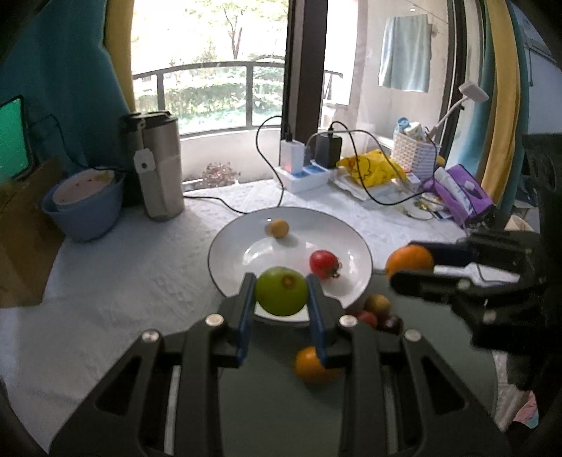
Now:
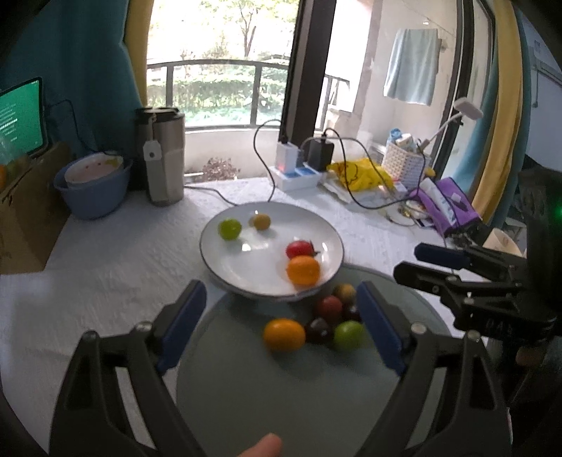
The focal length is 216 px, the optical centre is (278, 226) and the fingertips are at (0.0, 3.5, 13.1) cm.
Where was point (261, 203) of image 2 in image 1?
[271, 209]
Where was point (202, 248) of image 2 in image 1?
[210, 266]
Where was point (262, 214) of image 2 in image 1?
[278, 221]
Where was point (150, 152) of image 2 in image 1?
[142, 162]
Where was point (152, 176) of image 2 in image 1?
[147, 190]
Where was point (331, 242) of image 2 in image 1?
[355, 247]
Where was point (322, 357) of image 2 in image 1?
[357, 381]
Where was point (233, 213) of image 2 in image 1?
[243, 223]
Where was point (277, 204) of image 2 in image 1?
[289, 209]
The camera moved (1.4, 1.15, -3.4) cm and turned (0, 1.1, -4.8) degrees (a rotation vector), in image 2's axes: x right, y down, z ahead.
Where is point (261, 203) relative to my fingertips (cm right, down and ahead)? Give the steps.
Match in image 1: (271, 209)
Lens distortion: small
Without the rotation = (271, 209) rotated by (0, -1.1, 4.8) degrees = (268, 208)
Shift in x = 268 − 261 = 7 px, too small to triangulate
Depth ≈ 33.0 cm
Right of the camera = (x − centre x) × depth ÷ focal length = (261 − 278) × 33.0 ÷ 216 = -2.6 cm
Down from the camera = (y − centre y) × depth ÷ focal length = (203 − 226) × 33.0 ÷ 216 = -3.5 cm
From the fingertips = (right, down, depth) − fingertips = (-2.6, -3.5, 33.0) − (0.0, 3.5, 13.1) = (-2.6, -7.0, 19.9) cm
Between the fingers? no
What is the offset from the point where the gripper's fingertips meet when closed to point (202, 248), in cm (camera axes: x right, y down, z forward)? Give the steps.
Match in image 1: (210, 266)
Lens distortion: too large to triangulate
Depth ≈ 23.3 cm
Right of the camera ≈ -8.6 cm
Down from the camera ≈ 2.4 cm
From the fingertips = (right, down, depth) − fingertips = (-8.6, 2.4, 23.3) − (0.0, 3.5, 13.1) = (-8.6, -1.1, 10.2) cm
Between the fingers? no
